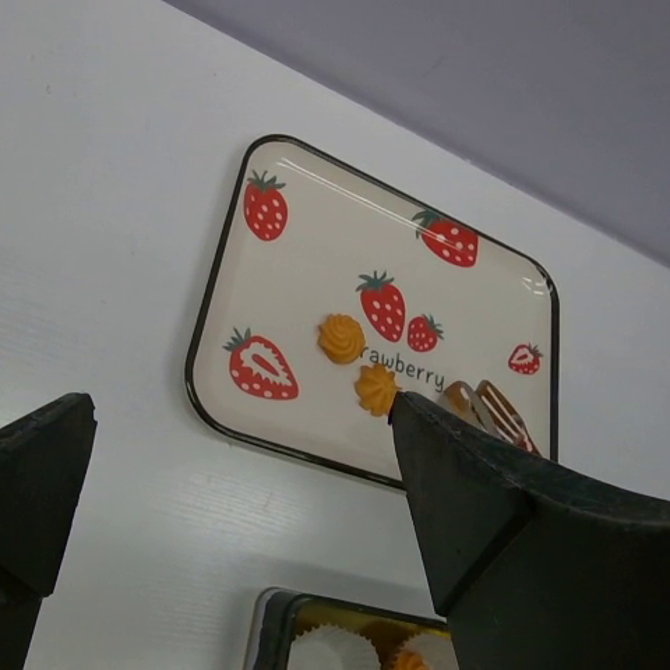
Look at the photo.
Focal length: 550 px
Input: Which way should the wrist camera pan, right or left, to push the white strawberry-printed tray @ (x=447, y=314) out of the image soonest?
A. right B. left
Output: B
Input: To centre the white strawberry-printed tray @ (x=447, y=314) in a zoomed-in view, which direction should the image itself be dragged, right or left?
A. left B. right
Output: A
